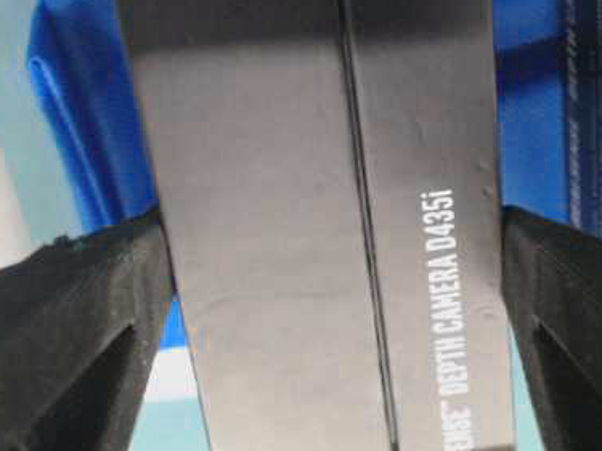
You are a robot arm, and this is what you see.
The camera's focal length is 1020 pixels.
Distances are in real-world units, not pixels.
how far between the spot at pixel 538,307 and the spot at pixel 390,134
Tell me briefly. Close to 1.2 inches.
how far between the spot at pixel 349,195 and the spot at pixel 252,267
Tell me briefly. Close to 0.7 inches.
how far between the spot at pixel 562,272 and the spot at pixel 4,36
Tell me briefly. Close to 4.6 inches.
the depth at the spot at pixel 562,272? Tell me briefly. That's 4.9 inches.
